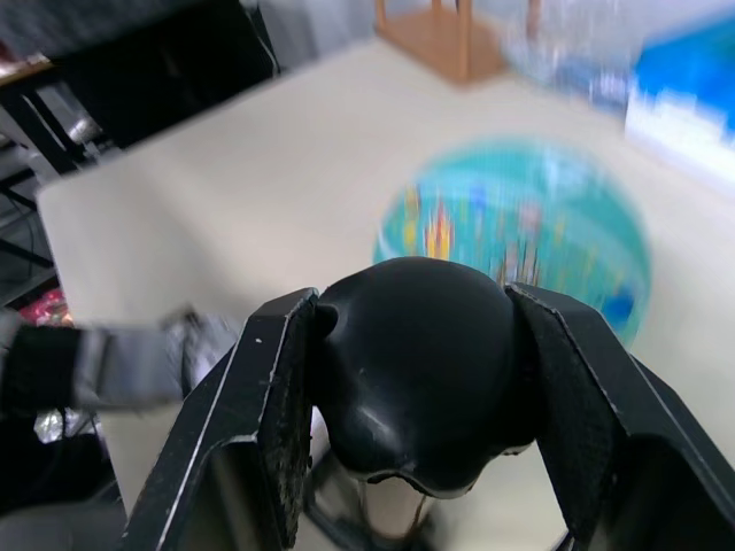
1. In the real world, how wide is the rounded black T-handle (meters)?
0.039 m
2. camera to the rounded black T-handle distance pls
Measure in meters.
0.074 m
